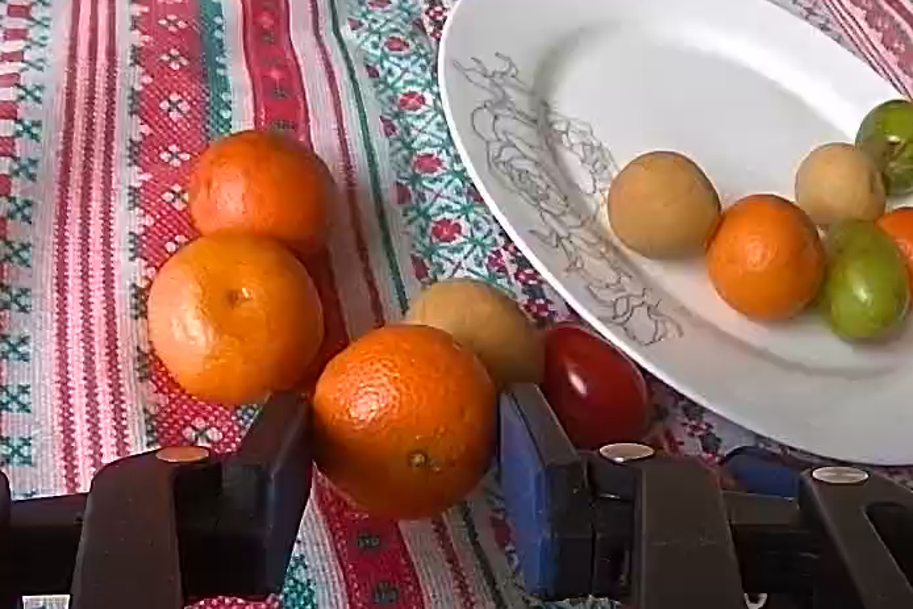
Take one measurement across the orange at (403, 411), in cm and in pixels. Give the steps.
Real size ≈ 3.0 cm
Edge pixels: (403, 325), (403, 517)
Size in pixels = 517 - 325 = 192 px
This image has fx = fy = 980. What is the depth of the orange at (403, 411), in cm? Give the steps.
Depth = focal length × real size / size in pixels = 980 × 3.0 / 192 = 15.3 cm
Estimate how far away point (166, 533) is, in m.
0.09
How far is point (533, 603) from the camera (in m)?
0.17
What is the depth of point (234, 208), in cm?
19.4
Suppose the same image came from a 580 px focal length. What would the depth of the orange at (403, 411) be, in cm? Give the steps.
Depth = focal length × real size / size in pixels = 580 × 3.0 / 192 = 9.1 cm
